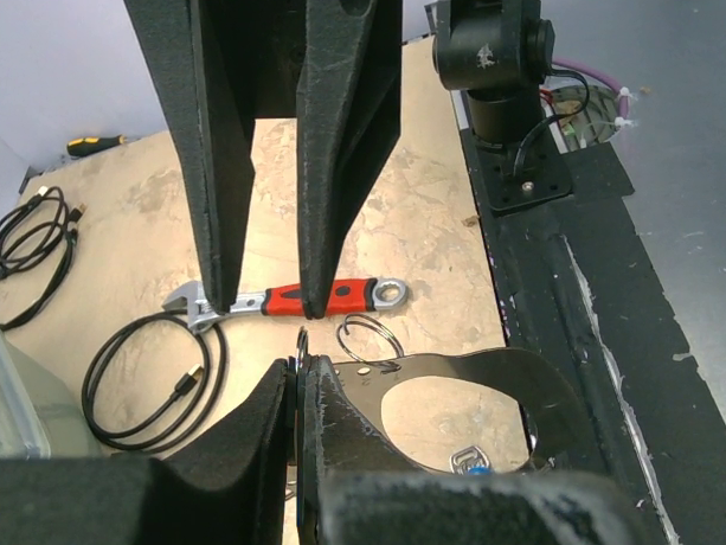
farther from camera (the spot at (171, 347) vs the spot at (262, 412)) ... the spot at (171, 347)
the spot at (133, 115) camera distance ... 0.817 m
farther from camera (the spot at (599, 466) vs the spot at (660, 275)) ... the spot at (660, 275)
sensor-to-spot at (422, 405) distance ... 0.388 m
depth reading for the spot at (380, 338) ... 0.434 m
